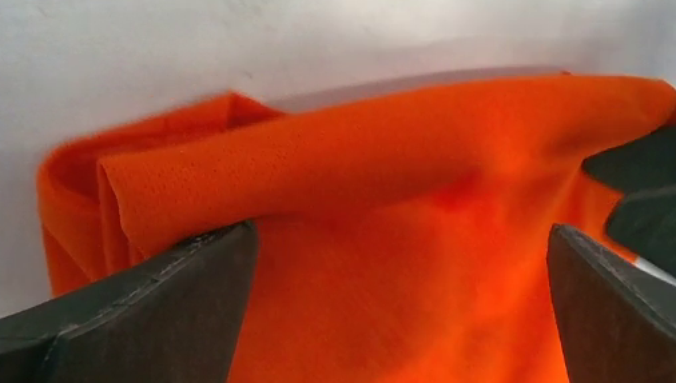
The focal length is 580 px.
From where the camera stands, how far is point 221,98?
0.160 metres

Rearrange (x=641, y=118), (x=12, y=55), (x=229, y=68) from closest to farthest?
(x=12, y=55) < (x=229, y=68) < (x=641, y=118)

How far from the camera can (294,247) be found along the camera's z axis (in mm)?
181

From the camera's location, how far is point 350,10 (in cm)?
17.4

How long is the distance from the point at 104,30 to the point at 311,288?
95mm

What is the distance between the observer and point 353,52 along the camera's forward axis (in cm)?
17.8

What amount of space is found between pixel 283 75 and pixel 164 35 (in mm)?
34

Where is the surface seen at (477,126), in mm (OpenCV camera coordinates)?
(45, -21, 180)

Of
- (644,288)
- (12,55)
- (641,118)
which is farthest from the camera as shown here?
(641,118)

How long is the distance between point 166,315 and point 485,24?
153 millimetres

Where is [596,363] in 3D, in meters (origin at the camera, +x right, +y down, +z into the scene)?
(0.049, 0.033, 0.105)

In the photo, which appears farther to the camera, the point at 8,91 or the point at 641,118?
the point at 641,118

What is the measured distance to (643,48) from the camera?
269mm

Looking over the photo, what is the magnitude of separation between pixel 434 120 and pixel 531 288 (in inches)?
4.26

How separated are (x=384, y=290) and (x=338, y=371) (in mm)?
31

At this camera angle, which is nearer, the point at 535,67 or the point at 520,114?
the point at 520,114

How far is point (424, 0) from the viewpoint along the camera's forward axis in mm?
187

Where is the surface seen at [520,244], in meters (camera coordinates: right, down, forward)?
(0.075, 0.022, 0.230)

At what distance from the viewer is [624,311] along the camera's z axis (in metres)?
0.089

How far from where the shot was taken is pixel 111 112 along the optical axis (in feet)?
0.483

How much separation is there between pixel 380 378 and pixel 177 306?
4.60 inches

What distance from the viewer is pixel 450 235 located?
21.0 centimetres

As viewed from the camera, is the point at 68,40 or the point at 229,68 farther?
the point at 229,68
